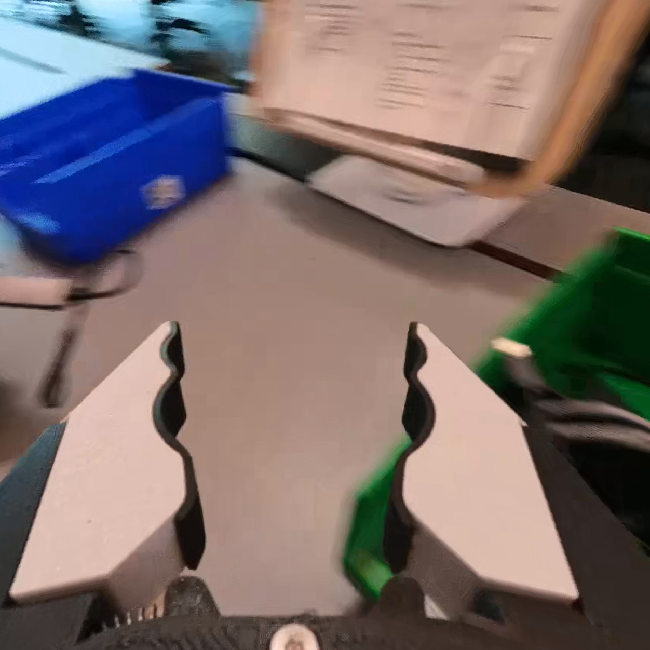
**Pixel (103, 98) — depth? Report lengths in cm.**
61.0 centimetres

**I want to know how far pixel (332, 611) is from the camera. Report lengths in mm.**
232 millimetres

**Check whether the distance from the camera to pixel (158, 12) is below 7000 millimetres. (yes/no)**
yes

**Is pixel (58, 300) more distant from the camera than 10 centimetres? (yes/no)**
yes

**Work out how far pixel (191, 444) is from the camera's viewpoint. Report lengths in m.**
0.310 metres

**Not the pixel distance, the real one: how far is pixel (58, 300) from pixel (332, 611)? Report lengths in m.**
0.257 metres

